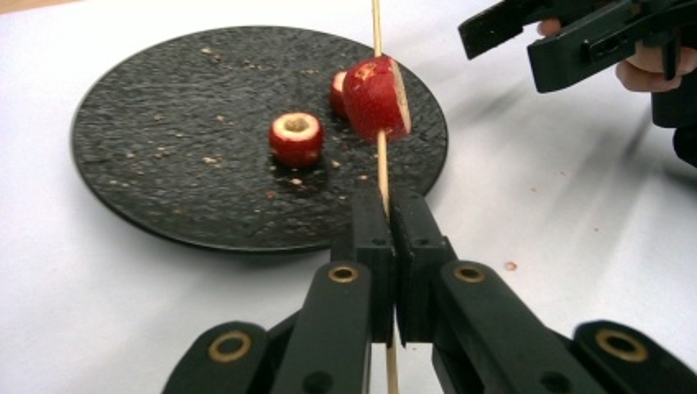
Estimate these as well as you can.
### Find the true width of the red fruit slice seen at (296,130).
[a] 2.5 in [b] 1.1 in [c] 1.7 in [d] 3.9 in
[b]

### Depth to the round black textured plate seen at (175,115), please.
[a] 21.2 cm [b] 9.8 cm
[a]

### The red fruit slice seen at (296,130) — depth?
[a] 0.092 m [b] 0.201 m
[b]

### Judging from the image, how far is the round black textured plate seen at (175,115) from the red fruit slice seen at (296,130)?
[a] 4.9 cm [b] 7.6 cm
[b]

